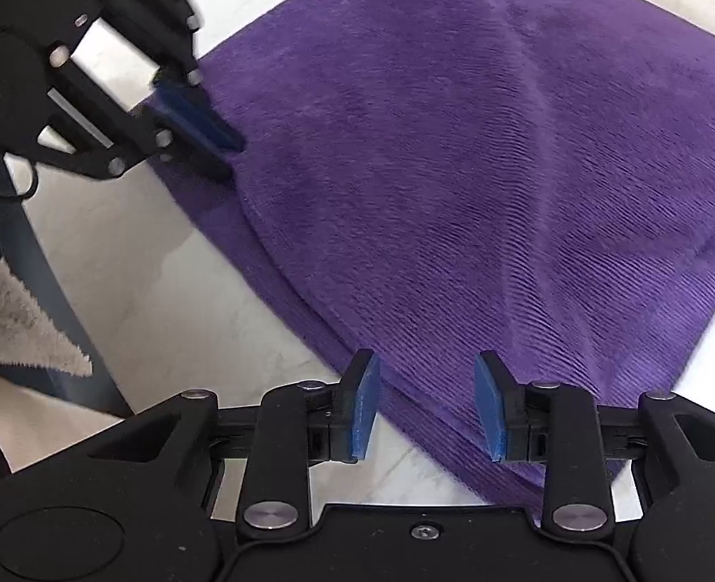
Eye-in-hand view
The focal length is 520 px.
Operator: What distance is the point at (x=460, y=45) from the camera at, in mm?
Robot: Approximately 280 millimeters.
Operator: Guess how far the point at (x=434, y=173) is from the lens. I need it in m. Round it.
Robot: Approximately 0.24 meters.
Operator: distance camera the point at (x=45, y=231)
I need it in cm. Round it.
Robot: Approximately 29 centimeters.
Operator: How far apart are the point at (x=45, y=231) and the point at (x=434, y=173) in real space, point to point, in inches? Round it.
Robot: Approximately 9 inches.
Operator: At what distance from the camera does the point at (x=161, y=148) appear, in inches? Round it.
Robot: Approximately 8 inches.
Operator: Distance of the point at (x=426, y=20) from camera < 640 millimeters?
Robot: Yes.
